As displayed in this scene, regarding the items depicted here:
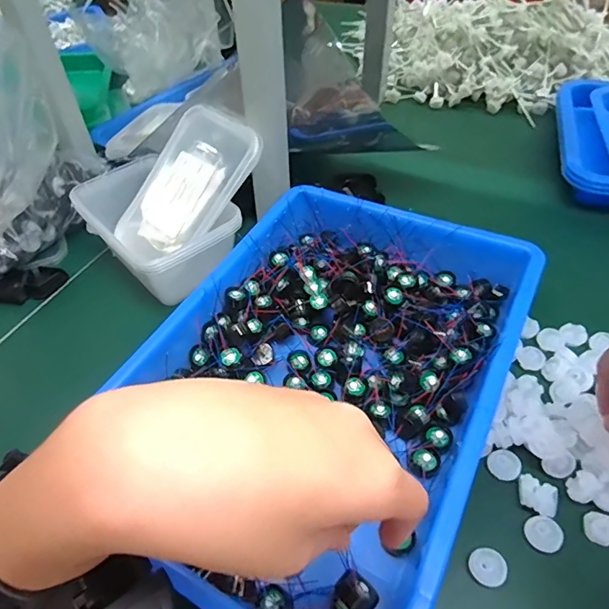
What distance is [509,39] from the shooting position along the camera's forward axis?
0.742m

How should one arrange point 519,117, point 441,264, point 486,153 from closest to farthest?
point 441,264, point 486,153, point 519,117

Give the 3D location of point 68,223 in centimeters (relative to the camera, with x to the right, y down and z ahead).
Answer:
(-27.9, -9.5, 53.1)

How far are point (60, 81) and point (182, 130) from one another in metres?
0.217

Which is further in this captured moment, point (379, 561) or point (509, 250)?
point (509, 250)

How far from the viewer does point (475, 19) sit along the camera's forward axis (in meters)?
0.739

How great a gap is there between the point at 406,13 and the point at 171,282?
732 mm

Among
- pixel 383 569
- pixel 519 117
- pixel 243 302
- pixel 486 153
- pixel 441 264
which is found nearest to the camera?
pixel 383 569

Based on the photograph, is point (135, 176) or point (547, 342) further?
point (135, 176)

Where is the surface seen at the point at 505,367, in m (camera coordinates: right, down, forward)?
(0.137, 0.044, 0.331)

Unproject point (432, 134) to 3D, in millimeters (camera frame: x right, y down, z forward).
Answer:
(174, -234, 676)

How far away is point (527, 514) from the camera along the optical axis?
1.032 ft

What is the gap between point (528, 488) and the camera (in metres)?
0.319

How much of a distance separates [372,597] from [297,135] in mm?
431

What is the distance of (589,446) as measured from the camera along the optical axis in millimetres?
333

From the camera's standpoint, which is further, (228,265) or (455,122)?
(455,122)

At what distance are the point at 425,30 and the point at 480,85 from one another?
0.182 metres

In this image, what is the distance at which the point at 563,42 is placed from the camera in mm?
699

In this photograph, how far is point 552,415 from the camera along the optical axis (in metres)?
0.354

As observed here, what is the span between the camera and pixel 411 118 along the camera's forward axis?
72.3 cm

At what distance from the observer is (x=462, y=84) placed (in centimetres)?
72.1

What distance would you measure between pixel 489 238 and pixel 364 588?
30.5 cm

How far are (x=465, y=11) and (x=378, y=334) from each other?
622mm
